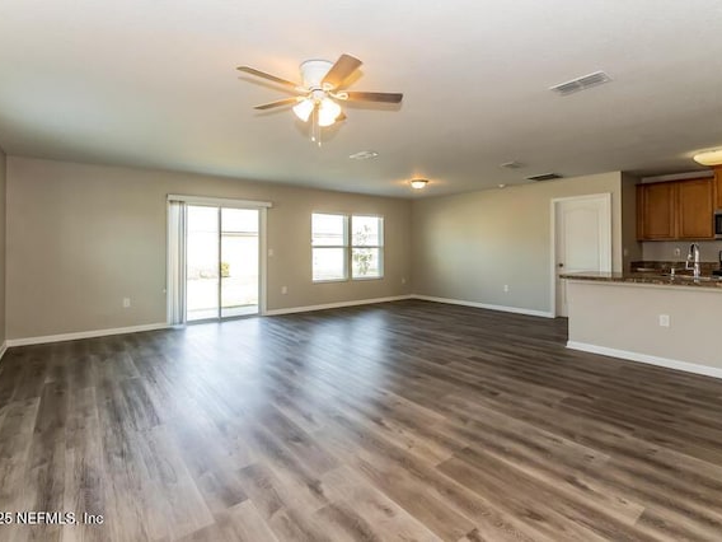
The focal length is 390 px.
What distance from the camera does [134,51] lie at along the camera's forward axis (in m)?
2.41

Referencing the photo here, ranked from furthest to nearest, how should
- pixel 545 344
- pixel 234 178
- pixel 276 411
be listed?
pixel 234 178
pixel 545 344
pixel 276 411

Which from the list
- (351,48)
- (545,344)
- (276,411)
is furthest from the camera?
(545,344)

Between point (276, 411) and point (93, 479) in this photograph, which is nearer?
point (93, 479)

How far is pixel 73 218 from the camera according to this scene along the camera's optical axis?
5468mm

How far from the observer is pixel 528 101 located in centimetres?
315

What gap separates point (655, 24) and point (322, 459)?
10.1ft

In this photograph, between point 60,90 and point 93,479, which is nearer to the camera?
point 93,479

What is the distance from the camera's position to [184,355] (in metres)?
4.60

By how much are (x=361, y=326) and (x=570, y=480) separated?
14.2ft

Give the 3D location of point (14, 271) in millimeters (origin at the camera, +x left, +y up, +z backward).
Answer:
(4463, -8, -5096)

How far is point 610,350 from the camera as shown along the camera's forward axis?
14.6ft

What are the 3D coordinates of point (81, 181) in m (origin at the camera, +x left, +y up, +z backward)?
(3.92, 1.26, -5.53)

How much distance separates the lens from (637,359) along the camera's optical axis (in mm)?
4225

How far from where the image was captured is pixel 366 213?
8.70 meters

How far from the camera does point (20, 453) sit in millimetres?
2427

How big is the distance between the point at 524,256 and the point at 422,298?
2.79m

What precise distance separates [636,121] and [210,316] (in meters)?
6.50

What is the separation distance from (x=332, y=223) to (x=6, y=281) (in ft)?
17.1

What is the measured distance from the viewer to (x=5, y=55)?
2470 millimetres

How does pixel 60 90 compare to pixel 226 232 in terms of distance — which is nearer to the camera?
pixel 60 90

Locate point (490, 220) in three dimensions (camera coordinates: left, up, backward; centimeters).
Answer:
(-263, 102, -780)

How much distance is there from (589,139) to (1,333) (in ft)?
23.9
